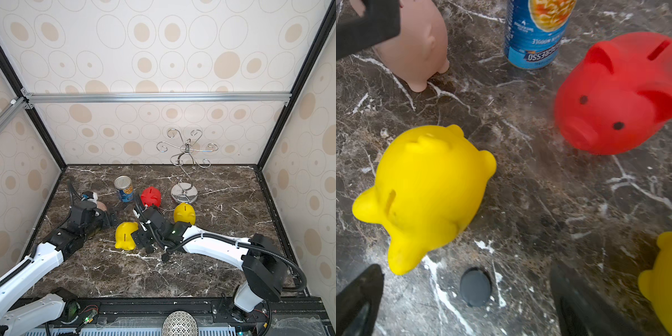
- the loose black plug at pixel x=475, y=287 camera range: 20.3 cm
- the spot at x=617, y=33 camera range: 33.8 cm
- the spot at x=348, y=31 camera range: 6.2 cm
